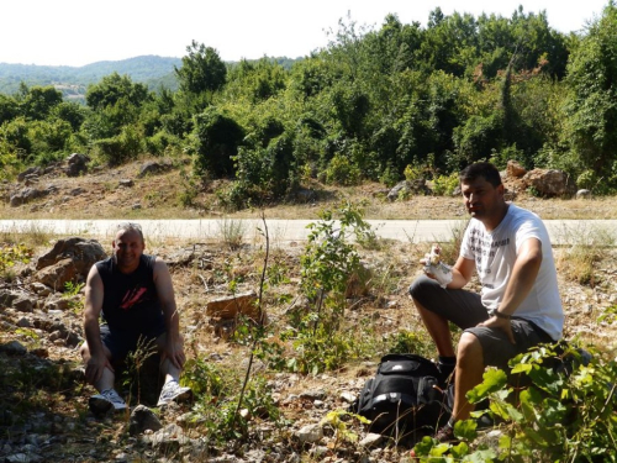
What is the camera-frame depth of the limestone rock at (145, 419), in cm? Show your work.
Edge pixels: (129, 425), (161, 425)
Actual span across the line of sight ≈ 17.7 cm
Span in pixels = 161 - 129 = 32 px
Focal length ≈ 680 px
Distance from the camera = focal length * actual span / span in pixels = 680 * 17.7 / 32 = 376.1 cm
